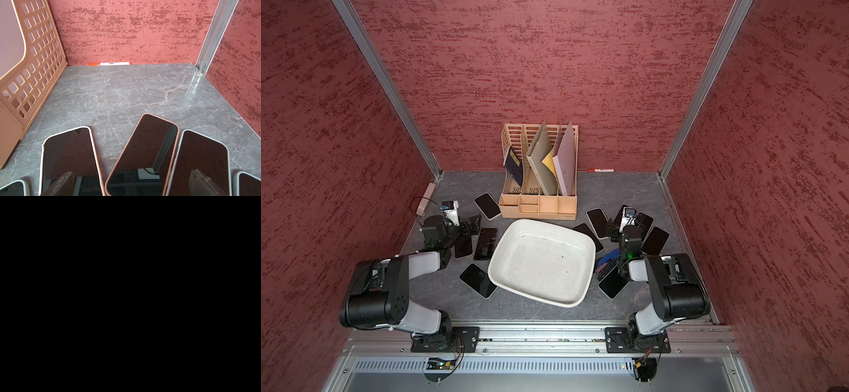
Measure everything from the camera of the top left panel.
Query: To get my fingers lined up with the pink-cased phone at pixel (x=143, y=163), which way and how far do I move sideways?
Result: I'd say 0.018 meters to the right.
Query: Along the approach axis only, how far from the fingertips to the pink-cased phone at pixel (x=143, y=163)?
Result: 0.068 meters.
